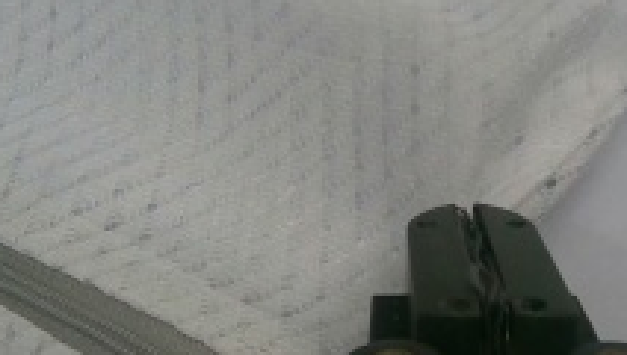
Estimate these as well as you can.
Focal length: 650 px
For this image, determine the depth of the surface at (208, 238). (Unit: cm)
10.6 centimeters
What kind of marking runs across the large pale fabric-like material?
It has rows of small dark flecks forming slanted, broken lines.
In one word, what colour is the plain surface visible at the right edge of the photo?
Grey
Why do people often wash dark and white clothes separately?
Dye from the dark clothes can run and stain the white ones.
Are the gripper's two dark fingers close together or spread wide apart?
They are close together, with only a narrow gap between them.
